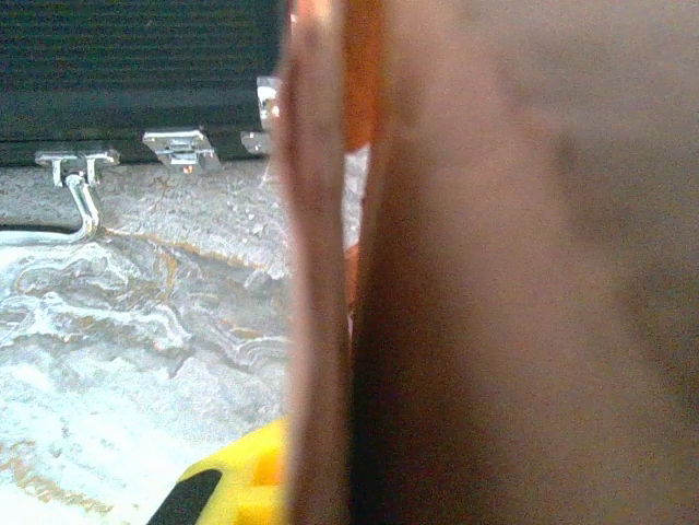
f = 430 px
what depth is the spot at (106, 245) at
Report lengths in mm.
The spot at (106, 245) sits about 223 mm away.
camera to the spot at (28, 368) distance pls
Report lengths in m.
Roughly 0.211 m from the viewpoint.
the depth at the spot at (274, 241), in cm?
Somewhere near 23.1 cm.
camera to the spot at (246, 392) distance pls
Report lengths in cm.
The spot at (246, 392) sits about 21.9 cm away.
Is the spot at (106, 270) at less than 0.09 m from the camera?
no
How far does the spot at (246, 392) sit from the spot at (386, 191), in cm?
Straight line: 13.9 cm.
